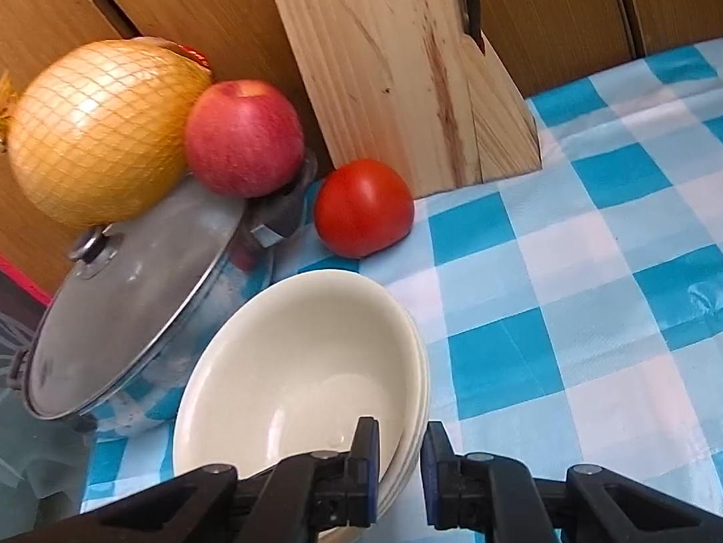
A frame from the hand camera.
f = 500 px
Query: Can you tell me whether the knife block seen at (402, 89) or the tomato seen at (365, 209) is smaller in real life?
Result: The tomato.
Query: Where the large white bowl seen at (324, 351) currently is, that's where the knife block seen at (402, 89) should go; what's the move in the camera's left/right, up/down and forward/back directions? Measure in cm.
Result: Left by 3.3 cm, down by 16.3 cm, back by 10.8 cm.
Query: Could you work out how the tomato seen at (365, 209) must move to reach the knife block seen at (402, 89), in terms of the camera's left/right, up/down and forward/back? Measure in cm.
Result: Right by 2.4 cm, up by 7.9 cm, back by 1.7 cm.
